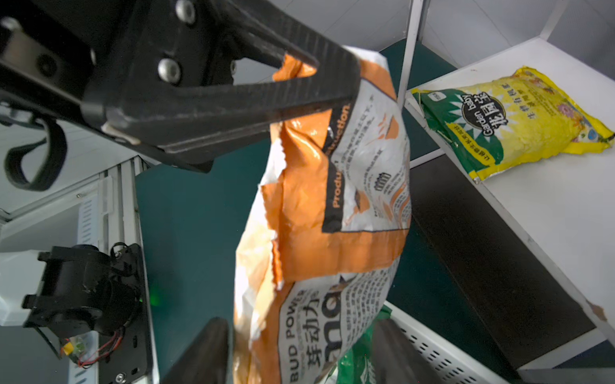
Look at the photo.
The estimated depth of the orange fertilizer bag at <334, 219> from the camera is 9.1 cm.
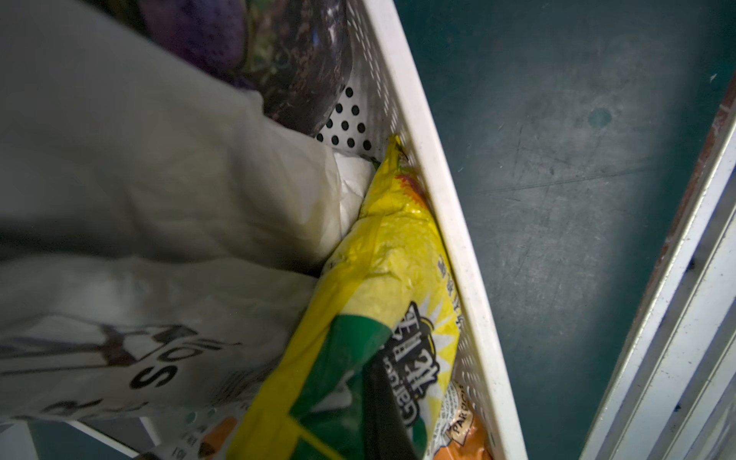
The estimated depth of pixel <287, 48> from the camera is 9.0 cm.
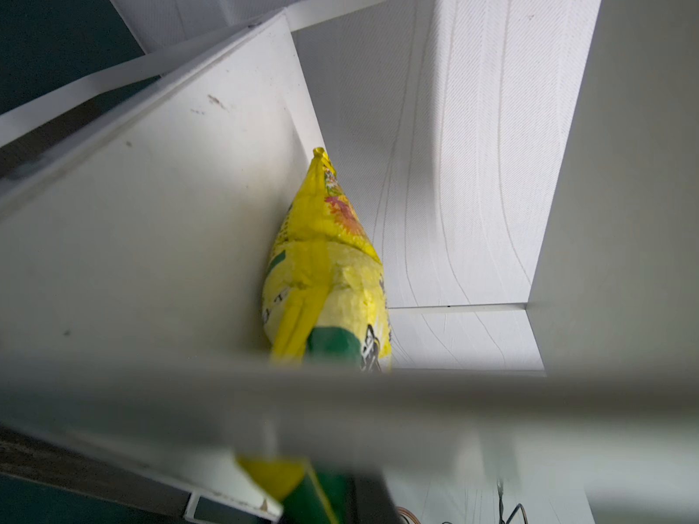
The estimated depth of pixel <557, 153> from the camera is 33.9 cm.
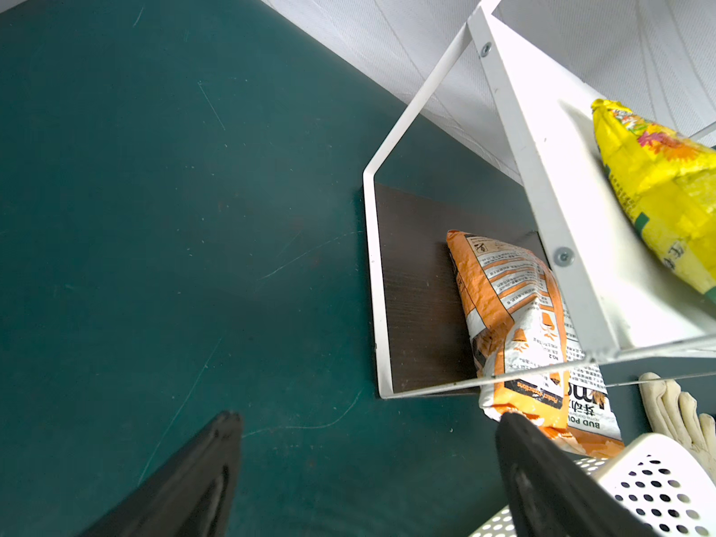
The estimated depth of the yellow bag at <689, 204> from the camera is 12.1 cm.
